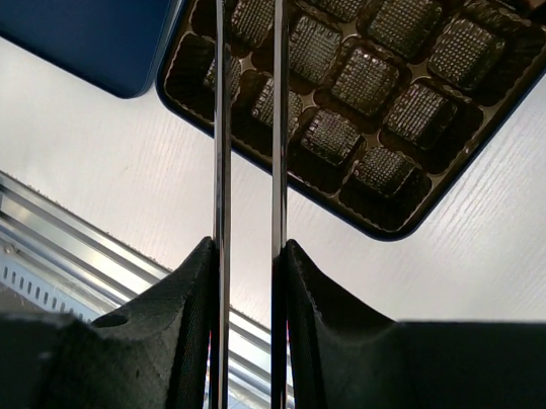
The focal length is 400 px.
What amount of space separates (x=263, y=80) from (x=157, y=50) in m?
0.09

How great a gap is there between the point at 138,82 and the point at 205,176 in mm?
90

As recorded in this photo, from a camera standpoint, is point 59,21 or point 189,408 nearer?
point 189,408

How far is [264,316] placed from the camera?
0.35 meters

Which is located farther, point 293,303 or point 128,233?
point 128,233

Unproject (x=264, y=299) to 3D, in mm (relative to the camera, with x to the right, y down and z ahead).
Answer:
(-7, 81, 341)

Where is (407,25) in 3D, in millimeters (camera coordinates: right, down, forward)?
(82, -109, 241)

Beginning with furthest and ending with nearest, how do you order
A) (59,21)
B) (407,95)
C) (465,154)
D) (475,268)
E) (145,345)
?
(59,21) → (475,268) → (407,95) → (465,154) → (145,345)

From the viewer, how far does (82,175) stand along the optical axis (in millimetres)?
351

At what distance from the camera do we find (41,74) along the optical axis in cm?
32.7

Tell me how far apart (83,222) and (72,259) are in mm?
48

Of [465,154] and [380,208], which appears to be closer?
[465,154]

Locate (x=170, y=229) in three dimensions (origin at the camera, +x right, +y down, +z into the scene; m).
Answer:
(-0.090, 0.022, 0.344)

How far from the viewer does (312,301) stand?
8.7 cm

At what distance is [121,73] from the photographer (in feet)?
1.01

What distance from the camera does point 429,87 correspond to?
24.8 cm

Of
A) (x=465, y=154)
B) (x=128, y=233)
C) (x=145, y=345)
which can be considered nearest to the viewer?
(x=145, y=345)

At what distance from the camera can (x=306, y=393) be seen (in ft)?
0.24

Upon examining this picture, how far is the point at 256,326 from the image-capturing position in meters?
0.35

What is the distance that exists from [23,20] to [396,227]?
13.13 inches

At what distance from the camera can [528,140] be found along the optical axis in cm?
24.9

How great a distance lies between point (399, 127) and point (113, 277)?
294 mm

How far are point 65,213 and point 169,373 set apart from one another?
0.36 m
